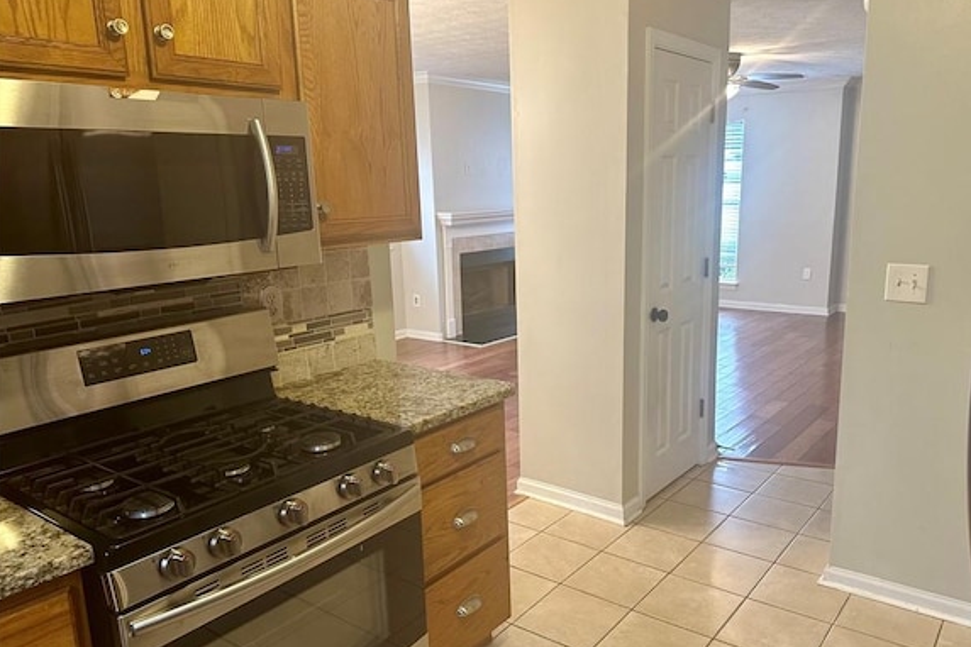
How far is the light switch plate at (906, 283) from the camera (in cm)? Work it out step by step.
Edges: (884, 283), (928, 283)
True size ≈ 14.2 cm
Size in the image = 928 - 884 = 44 px
Focal length ≈ 750 px
Distance = focal length × true size / size in the image = 750 × 14.2 / 44 = 242.0 cm
